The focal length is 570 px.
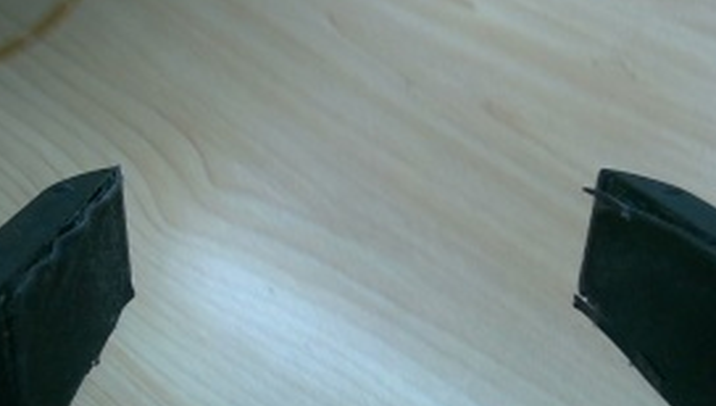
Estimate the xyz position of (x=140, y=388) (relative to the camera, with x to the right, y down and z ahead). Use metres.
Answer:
(-0.081, 0.069, 0.211)

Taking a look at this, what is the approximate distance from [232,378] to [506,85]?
0.187 m

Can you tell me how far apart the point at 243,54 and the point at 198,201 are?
0.288 ft

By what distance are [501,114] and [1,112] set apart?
24.5 cm

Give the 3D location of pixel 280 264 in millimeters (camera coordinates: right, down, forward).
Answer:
(-32, 25, 237)

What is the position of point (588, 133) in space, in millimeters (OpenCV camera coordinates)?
(107, -33, 277)

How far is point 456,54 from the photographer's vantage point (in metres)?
0.296

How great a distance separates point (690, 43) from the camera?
0.305 metres

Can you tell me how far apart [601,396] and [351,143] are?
0.463ft

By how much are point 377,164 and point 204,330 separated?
0.104 m

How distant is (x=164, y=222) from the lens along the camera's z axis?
24.2 cm

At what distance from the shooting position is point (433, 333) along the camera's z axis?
22.9 cm

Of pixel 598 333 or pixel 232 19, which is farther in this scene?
pixel 232 19

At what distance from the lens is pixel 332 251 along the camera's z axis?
24.2 cm

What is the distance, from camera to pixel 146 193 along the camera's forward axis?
249mm

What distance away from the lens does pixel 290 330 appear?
0.225 meters

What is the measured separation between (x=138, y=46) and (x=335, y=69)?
106 mm

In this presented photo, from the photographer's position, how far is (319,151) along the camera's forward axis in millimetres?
264

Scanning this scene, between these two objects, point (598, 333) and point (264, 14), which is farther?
point (264, 14)

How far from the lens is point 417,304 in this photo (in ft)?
0.767
